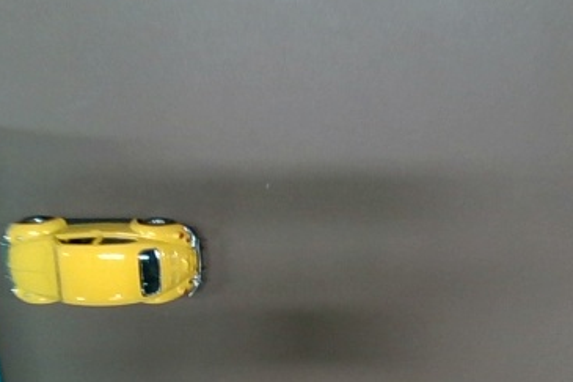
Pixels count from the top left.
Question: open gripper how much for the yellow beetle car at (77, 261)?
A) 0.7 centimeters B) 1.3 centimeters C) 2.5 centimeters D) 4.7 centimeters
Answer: D

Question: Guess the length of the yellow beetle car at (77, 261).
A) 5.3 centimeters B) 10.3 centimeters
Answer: B

